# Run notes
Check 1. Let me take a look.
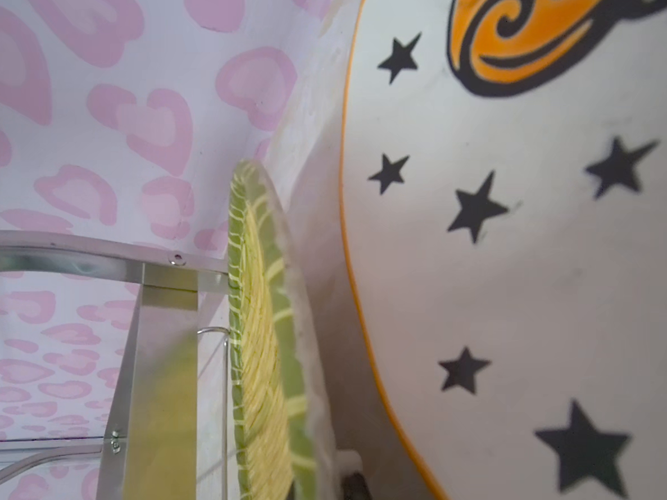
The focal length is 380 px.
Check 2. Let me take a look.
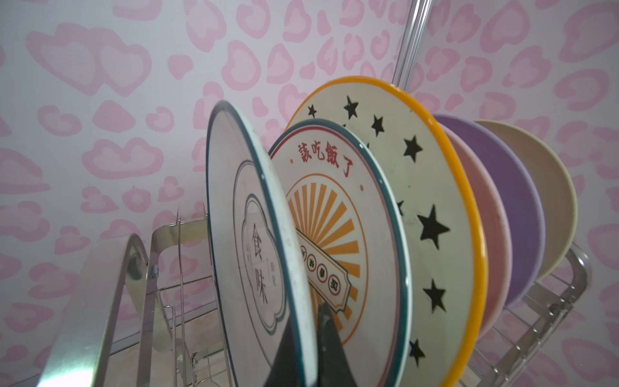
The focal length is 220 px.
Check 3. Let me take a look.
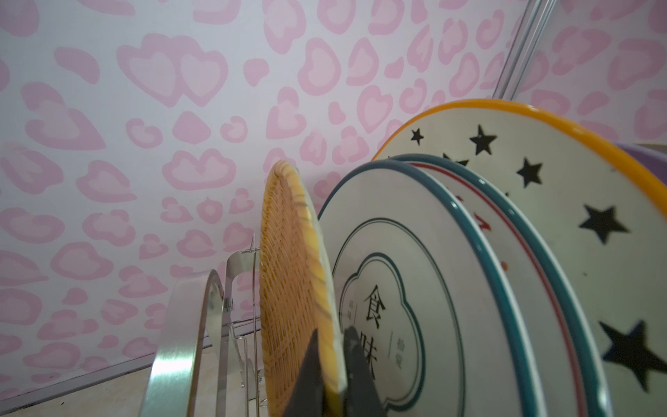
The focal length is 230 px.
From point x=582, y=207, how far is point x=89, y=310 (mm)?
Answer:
My estimate is 637 mm.
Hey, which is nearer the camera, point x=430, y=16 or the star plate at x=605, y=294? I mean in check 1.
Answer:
It's the star plate at x=605, y=294.
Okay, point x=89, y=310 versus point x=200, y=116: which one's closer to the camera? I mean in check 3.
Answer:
It looks like point x=200, y=116 is nearer.
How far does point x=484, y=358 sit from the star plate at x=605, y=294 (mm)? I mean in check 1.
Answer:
Estimated: 25 mm.
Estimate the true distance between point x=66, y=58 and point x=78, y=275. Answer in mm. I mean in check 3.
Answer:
307 mm or so.
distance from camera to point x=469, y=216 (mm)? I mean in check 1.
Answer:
Point x=469, y=216 sits about 95 mm away.
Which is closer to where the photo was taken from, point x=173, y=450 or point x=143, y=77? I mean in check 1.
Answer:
Point x=173, y=450 is in front.
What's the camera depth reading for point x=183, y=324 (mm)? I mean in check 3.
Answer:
The camera is 130 mm from point x=183, y=324.
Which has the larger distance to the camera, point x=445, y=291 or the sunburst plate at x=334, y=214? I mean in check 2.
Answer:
the sunburst plate at x=334, y=214
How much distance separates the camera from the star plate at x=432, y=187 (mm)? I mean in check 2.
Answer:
Maybe 106 mm.
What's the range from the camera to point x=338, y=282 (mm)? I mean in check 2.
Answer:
The camera is 147 mm from point x=338, y=282.
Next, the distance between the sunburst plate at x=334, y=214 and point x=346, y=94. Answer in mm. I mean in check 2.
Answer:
My estimate is 80 mm.
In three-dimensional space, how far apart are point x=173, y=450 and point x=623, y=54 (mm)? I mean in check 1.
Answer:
Somewhere around 197 mm.
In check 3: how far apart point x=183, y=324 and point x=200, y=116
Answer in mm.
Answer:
I get 299 mm.
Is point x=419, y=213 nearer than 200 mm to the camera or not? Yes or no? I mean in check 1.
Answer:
Yes.
